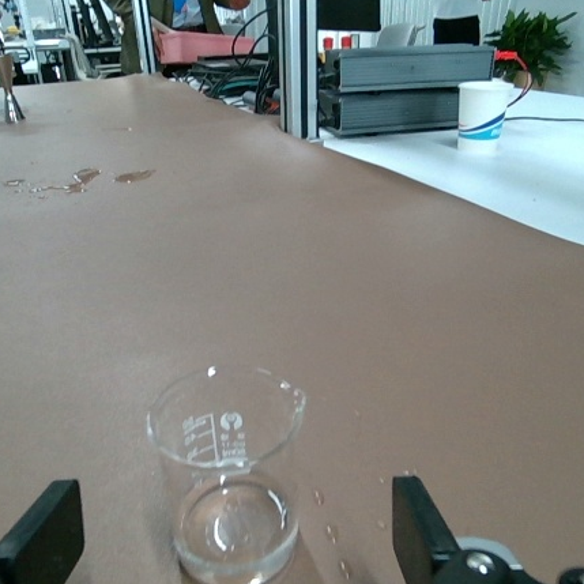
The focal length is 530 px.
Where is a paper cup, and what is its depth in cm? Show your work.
Position in the image: (483, 100)
Endpoints: (484, 152), (486, 81)
Size in pixels = sqrt((486 - 484)**2 + (152 - 81)**2) = 71 px
Real size ~ 8.9 cm
Distance from the camera = focal length * real size / size in pixels = 530 * 8.9 / 71 = 66.4 cm
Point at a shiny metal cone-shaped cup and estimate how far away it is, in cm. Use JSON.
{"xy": [3, 61], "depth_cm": 93.3}
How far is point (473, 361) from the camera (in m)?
0.278
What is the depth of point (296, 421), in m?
0.242
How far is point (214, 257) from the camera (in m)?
0.408
